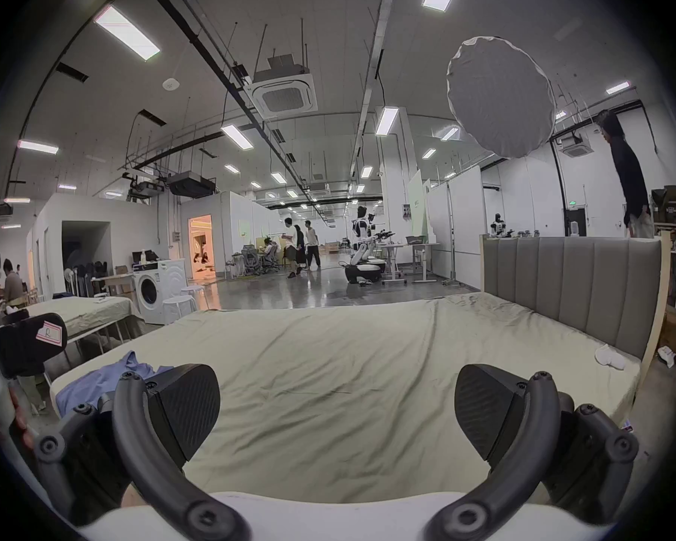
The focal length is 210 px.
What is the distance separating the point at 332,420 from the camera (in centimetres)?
37.9

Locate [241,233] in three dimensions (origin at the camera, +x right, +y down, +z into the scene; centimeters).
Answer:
(-369.3, -141.0, 757.4)

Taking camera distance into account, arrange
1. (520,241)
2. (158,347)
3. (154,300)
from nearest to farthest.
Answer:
(158,347), (520,241), (154,300)

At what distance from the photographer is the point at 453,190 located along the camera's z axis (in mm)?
3088

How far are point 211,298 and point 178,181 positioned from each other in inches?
173.72

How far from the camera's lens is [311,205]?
850.2 centimetres

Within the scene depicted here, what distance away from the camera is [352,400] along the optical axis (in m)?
0.444

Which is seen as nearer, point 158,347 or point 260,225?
point 158,347

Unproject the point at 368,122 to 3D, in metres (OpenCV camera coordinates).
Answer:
(1.091, -5.209, 6.290)

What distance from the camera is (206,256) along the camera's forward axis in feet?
23.805

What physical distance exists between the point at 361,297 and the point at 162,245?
24.624 ft

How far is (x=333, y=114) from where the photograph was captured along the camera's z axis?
5983mm

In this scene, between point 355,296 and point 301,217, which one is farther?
point 301,217

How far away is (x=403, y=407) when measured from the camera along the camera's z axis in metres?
0.398

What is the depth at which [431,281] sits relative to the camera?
3.843m

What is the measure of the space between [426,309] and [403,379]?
0.617m

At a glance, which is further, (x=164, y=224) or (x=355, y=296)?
(x=164, y=224)

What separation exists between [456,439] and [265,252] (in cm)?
740.3

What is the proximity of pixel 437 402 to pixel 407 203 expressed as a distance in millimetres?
6489

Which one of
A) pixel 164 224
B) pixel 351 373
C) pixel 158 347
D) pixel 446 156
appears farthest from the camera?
pixel 446 156

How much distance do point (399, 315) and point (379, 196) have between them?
8203 mm

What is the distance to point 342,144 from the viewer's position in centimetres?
769.0

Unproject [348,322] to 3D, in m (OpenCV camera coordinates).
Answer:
(0.051, 0.246, 0.983)
